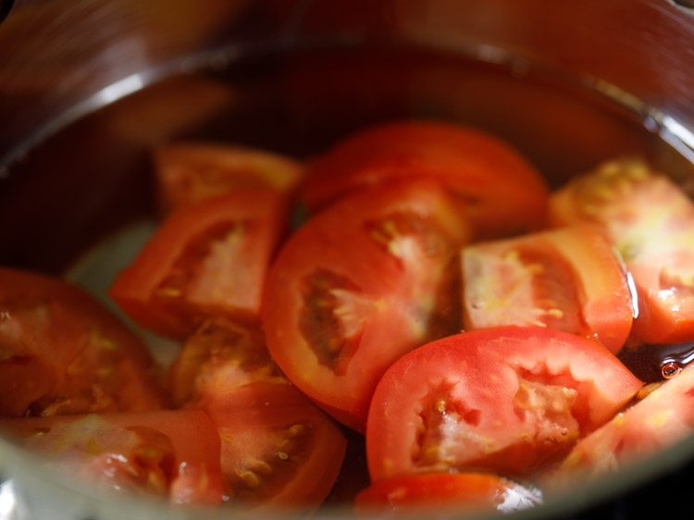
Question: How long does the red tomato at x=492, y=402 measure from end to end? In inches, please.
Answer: Best guess, 2.2 in.

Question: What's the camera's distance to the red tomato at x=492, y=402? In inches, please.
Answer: Its depth is about 10.4 in.

